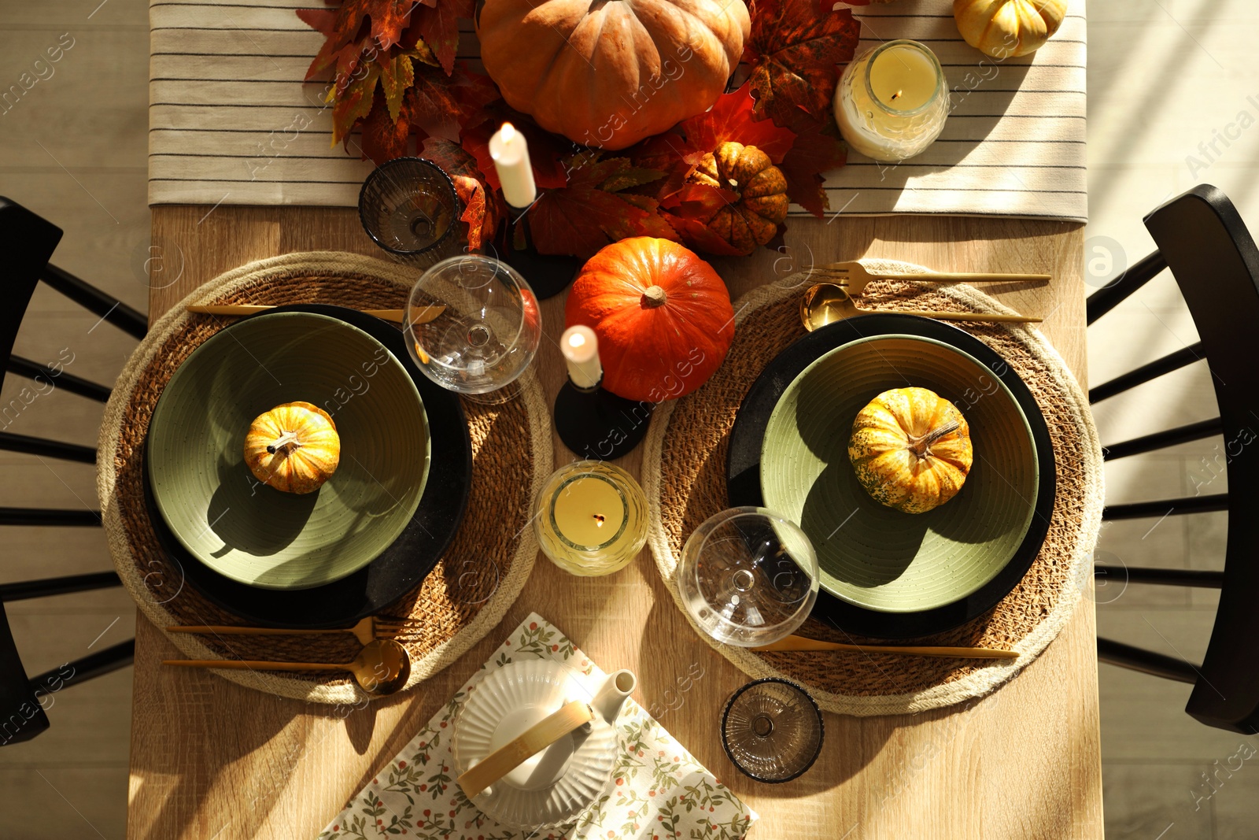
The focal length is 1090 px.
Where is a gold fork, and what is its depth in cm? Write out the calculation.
Position in the image: (862, 277)
Endpoints: (810, 270), (1051, 277)
Span in pixels = √((1051 - 810)² + (277 - 270)²) = 241 px
Real span ≈ 20.7 cm
Distance = focal length × real span / span in pixels = 1090 × 20.7 / 241 = 93.6 cm
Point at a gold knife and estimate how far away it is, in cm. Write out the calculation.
Position in the image: (885, 649)
Endpoints: (752, 649), (1017, 654)
Span in pixels = √((1017 - 752)² + (654 - 649)²) = 265 px
Real span ≈ 21.4 cm
Distance = focal length × real span / span in pixels = 1090 × 21.4 / 265 = 88.0 cm
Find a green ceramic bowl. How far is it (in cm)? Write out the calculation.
Position in the image: (264, 512)
Endpoints: (161, 514), (415, 390)
Span in pixels = √((415 - 161)² + (514 - 390)²) = 283 px
Real span ≈ 22.5 cm
Distance = focal length × real span / span in pixels = 1090 × 22.5 / 283 = 86.7 cm
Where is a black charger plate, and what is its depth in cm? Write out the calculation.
Position in the image: (771, 397)
Endpoints: (786, 349), (1005, 596)
Span in pixels = √((1005 - 786)² + (596 - 349)²) = 330 px
Real span ≈ 26.9 cm
Distance = focal length × real span / span in pixels = 1090 × 26.9 / 330 = 88.9 cm
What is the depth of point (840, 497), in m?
0.88
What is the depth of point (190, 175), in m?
0.93
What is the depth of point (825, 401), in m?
0.89
